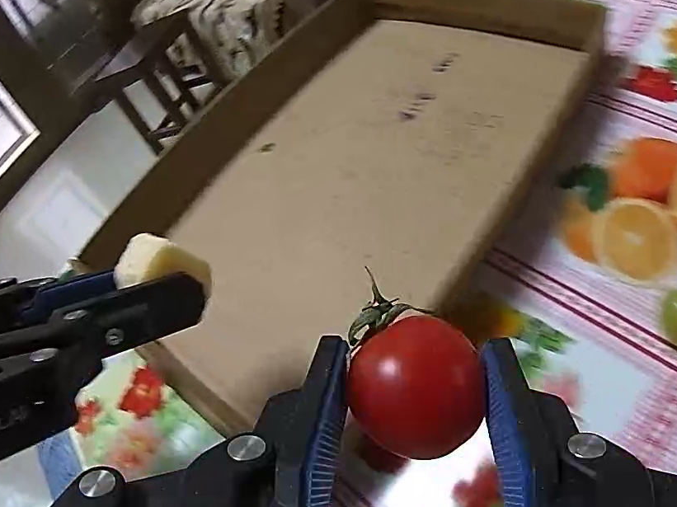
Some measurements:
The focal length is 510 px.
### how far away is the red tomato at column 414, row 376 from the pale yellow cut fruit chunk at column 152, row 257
~107 mm

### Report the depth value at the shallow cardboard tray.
~294 mm

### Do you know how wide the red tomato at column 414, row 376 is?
~30 mm

